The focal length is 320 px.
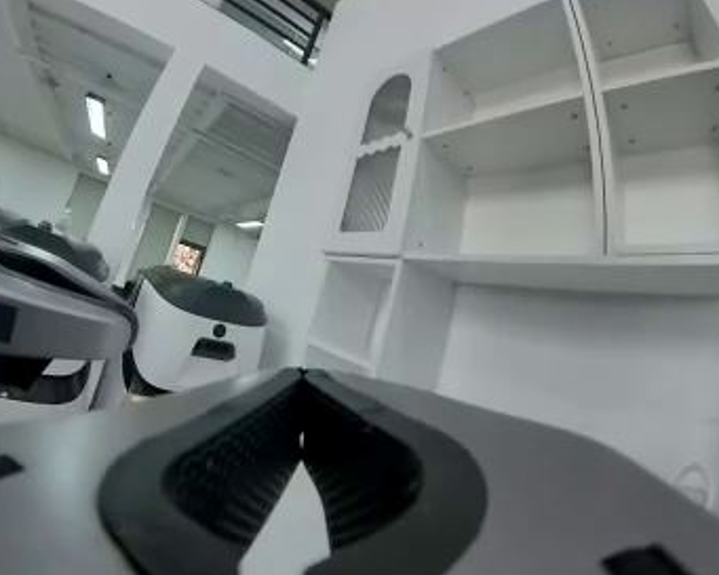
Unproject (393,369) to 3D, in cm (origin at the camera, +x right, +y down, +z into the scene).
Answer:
(7.9, 19.0, 74.9)

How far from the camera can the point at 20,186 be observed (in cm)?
364.3

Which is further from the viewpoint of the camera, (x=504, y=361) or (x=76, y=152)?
(x=76, y=152)

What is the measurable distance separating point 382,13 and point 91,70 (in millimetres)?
2868

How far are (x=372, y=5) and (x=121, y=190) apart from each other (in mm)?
2111

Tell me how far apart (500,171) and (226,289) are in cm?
102.3

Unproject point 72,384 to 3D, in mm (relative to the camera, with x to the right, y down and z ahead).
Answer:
(-881, 353, 772)

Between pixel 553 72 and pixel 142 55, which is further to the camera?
pixel 142 55

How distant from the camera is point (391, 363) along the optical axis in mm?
741

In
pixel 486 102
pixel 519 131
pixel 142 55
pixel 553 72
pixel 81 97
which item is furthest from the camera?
pixel 81 97

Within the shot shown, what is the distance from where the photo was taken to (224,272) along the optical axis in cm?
540.2

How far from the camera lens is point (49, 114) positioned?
2.502 metres

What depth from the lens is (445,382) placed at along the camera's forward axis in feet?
2.875

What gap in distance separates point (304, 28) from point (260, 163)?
1.667 metres

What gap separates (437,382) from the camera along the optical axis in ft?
2.918

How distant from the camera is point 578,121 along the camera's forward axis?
1.815 feet

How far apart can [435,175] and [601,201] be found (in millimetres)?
429

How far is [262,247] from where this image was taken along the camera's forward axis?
1.965 metres

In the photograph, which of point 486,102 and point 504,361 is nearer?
point 504,361

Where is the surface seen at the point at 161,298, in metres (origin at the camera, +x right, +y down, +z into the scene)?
(-0.707, 0.060, 1.021)

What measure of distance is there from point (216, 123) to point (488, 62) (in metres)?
2.803

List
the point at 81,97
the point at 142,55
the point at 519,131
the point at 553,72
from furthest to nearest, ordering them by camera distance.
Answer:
the point at 81,97 > the point at 142,55 > the point at 553,72 > the point at 519,131

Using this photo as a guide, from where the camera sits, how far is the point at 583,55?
48.0 centimetres
